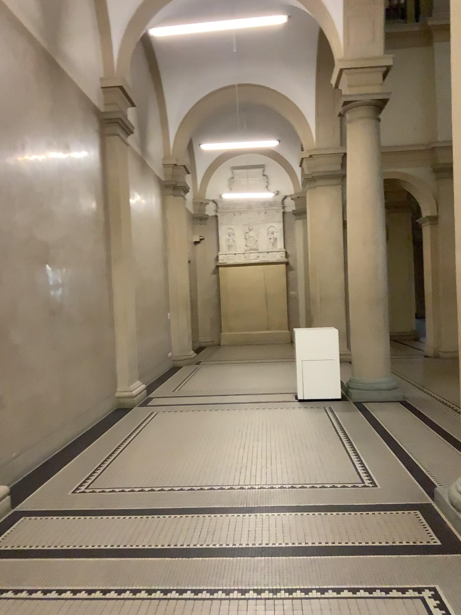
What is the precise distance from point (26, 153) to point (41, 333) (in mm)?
1693

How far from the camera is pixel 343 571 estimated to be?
8.96 ft

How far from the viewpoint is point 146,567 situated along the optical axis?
2869 millimetres

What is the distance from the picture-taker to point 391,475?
404 cm

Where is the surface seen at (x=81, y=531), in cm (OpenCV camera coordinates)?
(-98, 148, 337)

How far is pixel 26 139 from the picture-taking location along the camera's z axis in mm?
4785

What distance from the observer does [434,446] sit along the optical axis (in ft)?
15.2

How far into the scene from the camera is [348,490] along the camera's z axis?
3.81 meters

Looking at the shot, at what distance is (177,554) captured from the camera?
2.99 metres

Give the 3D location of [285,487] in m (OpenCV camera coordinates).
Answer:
(0.42, 1.40, 3.93)

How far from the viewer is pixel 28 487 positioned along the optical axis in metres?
4.13

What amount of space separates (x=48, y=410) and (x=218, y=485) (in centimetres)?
189

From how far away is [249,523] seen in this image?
3346mm

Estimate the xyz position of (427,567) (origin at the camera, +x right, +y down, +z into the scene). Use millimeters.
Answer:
(1052, 1401, 2750)

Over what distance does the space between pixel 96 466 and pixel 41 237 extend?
221 centimetres
